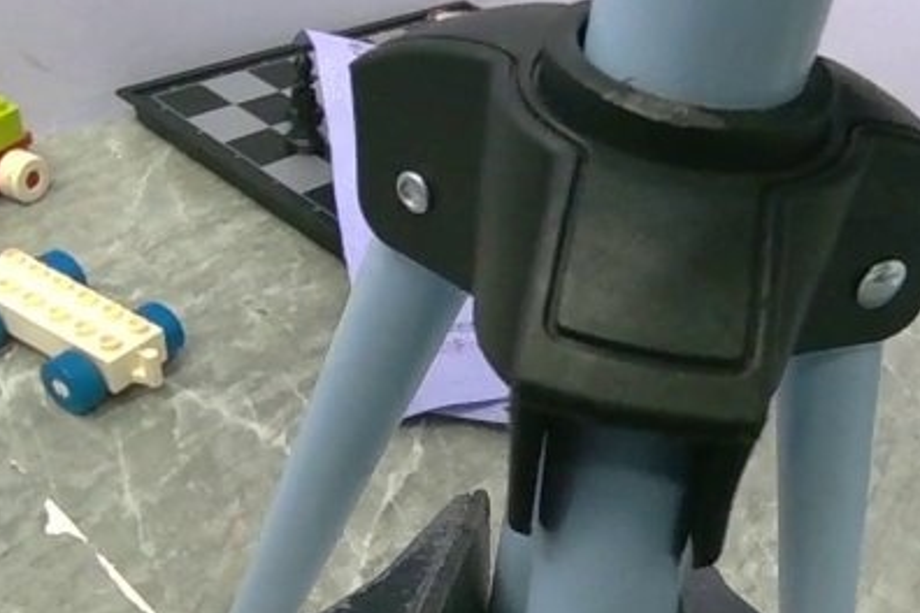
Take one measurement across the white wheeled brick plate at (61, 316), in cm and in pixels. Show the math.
Physical size ≈ 3.6 cm
Edge pixels: (43, 354), (81, 285)
Apparent size = √((81 − 43)² + (354 − 285)²) = 79 px
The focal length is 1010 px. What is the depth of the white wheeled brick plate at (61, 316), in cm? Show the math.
Depth = focal length × physical size / apparent size = 1010 × 3.6 / 79 = 46.0 cm
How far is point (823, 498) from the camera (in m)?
0.143
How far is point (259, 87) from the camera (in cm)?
66.2
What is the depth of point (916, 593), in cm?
46.8
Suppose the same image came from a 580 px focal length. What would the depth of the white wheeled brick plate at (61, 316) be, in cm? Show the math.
Depth = focal length × physical size / apparent size = 580 × 3.6 / 79 = 26.4 cm
